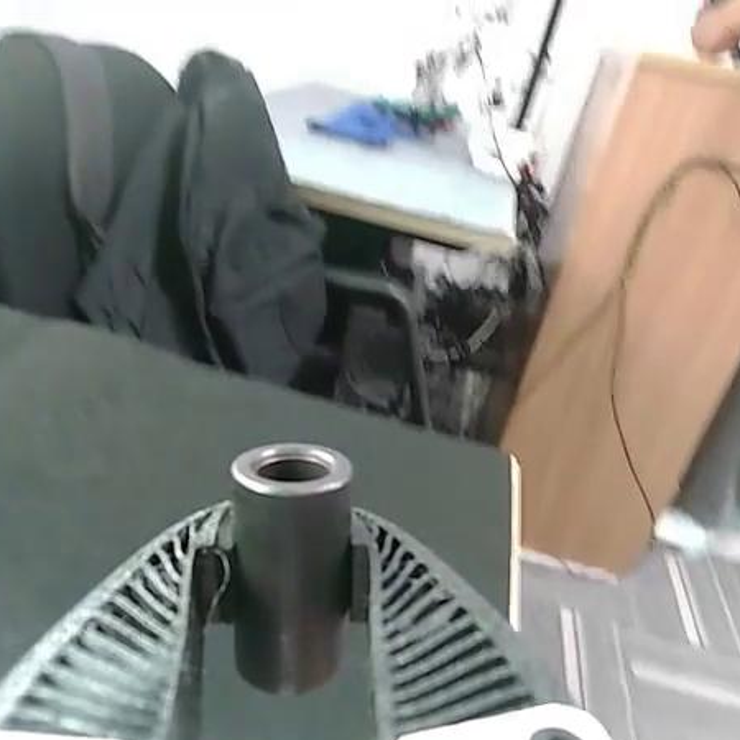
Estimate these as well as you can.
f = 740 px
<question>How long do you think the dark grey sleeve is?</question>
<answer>0.041 metres</answer>
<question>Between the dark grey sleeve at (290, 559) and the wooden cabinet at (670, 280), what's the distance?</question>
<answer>1.089 metres</answer>
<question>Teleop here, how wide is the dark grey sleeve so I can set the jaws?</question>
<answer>0.019 metres</answer>
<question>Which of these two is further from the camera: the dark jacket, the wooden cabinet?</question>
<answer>The wooden cabinet</answer>
